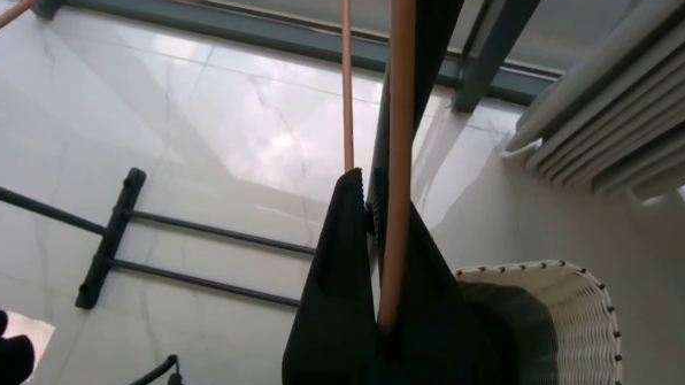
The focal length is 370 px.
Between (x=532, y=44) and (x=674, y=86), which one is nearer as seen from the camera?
(x=674, y=86)

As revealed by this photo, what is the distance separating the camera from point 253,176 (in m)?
1.105

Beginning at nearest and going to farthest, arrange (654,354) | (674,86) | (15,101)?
(674,86)
(654,354)
(15,101)

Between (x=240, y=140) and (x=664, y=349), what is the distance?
129.6 cm

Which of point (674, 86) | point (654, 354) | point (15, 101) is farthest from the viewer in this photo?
point (15, 101)

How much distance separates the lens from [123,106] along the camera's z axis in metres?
1.173

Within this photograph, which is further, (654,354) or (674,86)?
(654,354)

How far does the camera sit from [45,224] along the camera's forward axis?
1.069 metres

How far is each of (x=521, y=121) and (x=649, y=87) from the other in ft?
1.262

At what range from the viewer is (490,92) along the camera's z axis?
115.5cm

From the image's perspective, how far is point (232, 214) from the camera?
3.526 feet

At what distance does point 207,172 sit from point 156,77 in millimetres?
390

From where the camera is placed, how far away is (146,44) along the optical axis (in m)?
1.236

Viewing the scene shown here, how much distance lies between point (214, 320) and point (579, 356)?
0.834m

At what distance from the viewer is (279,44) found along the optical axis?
119.8 cm

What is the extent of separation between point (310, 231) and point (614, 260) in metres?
0.848

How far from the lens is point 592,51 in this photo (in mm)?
772

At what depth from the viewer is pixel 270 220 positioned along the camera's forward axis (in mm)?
1069

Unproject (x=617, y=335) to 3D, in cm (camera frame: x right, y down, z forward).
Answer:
(42.2, 21.9, 57.2)

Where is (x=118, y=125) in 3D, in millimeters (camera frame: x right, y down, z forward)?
(-710, -212, 1154)

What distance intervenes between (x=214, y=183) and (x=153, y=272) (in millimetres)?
302

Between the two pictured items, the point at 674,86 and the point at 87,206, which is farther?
the point at 87,206

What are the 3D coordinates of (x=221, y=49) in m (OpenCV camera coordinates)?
(-0.406, -0.476, 1.225)
